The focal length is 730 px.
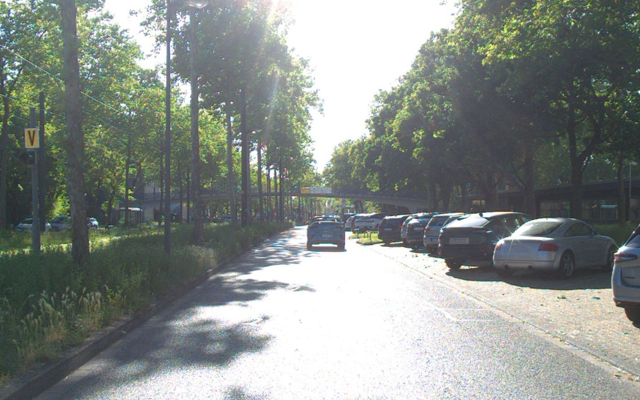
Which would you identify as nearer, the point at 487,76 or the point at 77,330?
the point at 77,330

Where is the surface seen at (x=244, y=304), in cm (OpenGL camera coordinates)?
(-130, -173, -1252)

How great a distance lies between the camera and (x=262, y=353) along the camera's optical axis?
821 centimetres

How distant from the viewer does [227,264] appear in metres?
21.7

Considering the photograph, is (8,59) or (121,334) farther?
(8,59)

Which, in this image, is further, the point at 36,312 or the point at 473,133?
the point at 473,133

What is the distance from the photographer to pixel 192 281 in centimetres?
1510

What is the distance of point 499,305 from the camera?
12688 mm

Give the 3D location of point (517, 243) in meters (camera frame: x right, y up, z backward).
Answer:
(4.54, -0.95, -16.71)

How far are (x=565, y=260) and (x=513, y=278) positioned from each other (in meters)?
1.44

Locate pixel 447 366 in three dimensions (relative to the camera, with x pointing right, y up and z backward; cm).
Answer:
(133, -166, -758)

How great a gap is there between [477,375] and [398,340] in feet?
6.59

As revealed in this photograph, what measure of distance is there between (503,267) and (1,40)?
90.6ft

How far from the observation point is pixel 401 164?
5931 cm

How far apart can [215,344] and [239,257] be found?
16913 mm

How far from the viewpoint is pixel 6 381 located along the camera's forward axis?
232 inches

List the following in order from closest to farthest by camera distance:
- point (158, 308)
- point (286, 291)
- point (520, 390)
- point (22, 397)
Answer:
point (22, 397) < point (520, 390) < point (158, 308) < point (286, 291)

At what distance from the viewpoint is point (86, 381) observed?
6.73 m

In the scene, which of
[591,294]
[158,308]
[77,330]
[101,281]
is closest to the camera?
[77,330]

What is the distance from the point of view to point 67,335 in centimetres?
765

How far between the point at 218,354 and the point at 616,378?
13.7ft

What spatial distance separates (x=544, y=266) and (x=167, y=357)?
34.8 ft

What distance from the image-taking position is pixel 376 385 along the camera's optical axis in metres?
6.62
